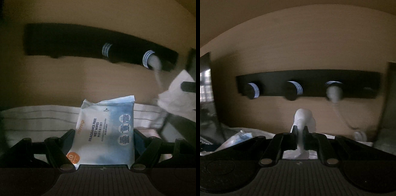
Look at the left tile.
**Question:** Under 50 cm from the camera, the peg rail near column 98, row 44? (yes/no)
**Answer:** Yes

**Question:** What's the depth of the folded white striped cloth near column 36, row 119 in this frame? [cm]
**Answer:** 33.7

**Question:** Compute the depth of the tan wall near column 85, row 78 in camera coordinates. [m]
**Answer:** 0.349

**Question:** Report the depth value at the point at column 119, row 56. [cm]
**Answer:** 33.1

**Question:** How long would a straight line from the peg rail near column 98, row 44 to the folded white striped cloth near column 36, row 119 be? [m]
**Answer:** 0.281

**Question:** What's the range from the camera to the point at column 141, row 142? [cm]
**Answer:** 10.4

